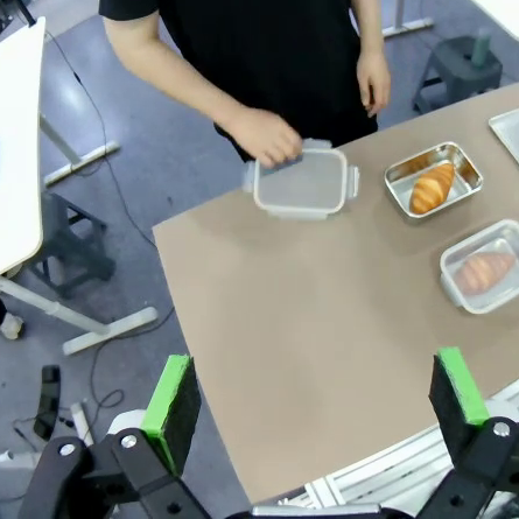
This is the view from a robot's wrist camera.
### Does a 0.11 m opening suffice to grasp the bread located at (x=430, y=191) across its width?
yes

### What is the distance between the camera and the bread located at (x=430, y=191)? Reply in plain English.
From the viewpoint of this photo, the bread located at (x=430, y=191) is 807 mm away.

